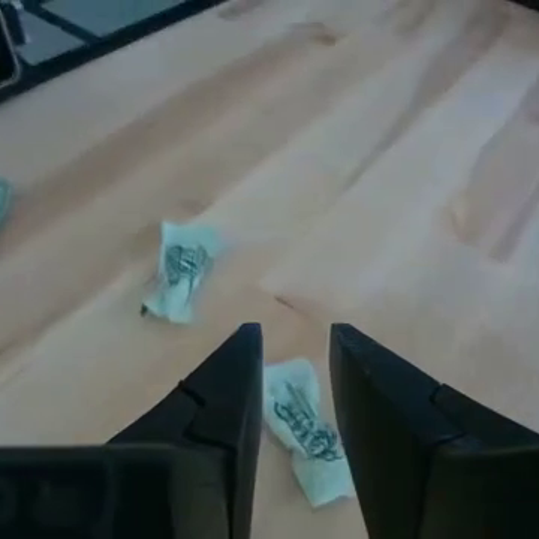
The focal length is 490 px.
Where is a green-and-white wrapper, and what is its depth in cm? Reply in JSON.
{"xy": [304, 433], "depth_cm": 16.9}
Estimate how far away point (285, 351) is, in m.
0.197
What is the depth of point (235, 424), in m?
0.064
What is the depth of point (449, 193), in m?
0.271
